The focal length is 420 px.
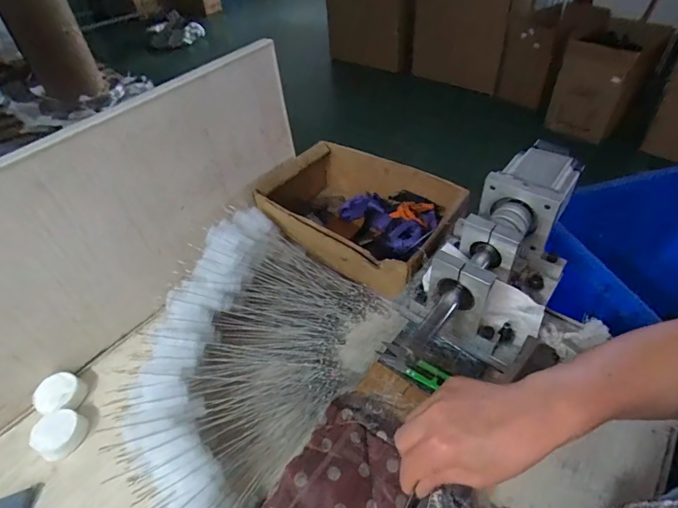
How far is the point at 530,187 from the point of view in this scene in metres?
0.473

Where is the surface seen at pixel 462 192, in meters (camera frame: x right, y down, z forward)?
(0.183, -0.092, 0.620)

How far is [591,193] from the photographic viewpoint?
0.774 meters

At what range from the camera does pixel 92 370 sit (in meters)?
0.547

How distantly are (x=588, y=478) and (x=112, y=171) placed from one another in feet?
2.008

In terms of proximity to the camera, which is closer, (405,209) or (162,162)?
(162,162)

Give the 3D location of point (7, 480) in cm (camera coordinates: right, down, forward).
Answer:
(-35.4, 24.3, 45.4)

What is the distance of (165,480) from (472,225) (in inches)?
15.25

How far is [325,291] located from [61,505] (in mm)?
368

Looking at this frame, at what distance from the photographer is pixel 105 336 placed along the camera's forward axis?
565 mm

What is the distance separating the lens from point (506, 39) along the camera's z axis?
0.414 metres

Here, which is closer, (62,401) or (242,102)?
(62,401)

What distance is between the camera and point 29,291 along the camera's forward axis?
469 millimetres

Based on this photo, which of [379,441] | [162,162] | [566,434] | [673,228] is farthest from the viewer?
[673,228]

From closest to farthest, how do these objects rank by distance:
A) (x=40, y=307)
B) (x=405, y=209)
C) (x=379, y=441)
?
(x=379, y=441), (x=40, y=307), (x=405, y=209)

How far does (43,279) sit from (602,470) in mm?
634

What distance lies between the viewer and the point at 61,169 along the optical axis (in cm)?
44.4

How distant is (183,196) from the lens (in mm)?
579

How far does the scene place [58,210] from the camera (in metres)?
0.452

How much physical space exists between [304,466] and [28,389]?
35.9cm

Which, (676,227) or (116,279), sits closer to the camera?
(116,279)

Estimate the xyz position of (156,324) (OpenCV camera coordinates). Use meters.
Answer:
(-0.212, 0.082, 0.491)

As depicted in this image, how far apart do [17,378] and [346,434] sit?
1.270 feet
